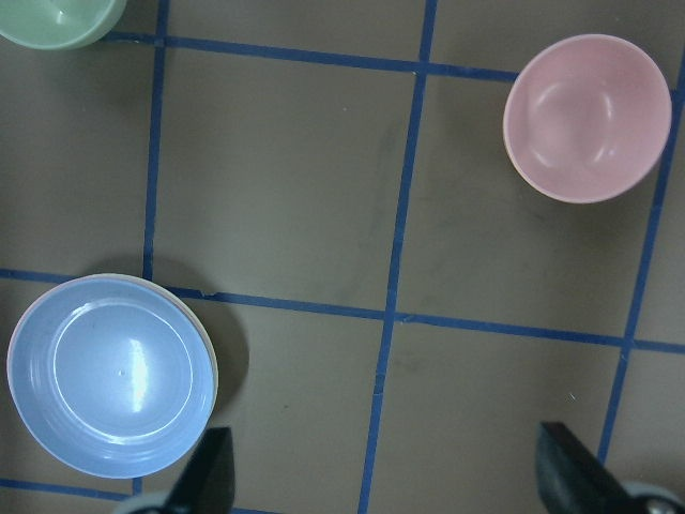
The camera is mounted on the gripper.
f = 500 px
distance from camera to the spot at (236, 241) (centimeters): 49
depth to the spot at (4, 413) (centimeters): 54
measured depth of the spot at (454, 94) (centimeters): 46
line length the spot at (236, 241) to the spot at (262, 65) (centimeters): 17
greater camera distance (the spot at (262, 65), the spot at (138, 477)): spot at (138, 477)
camera-to-spot at (124, 237) distance (centimeters): 50
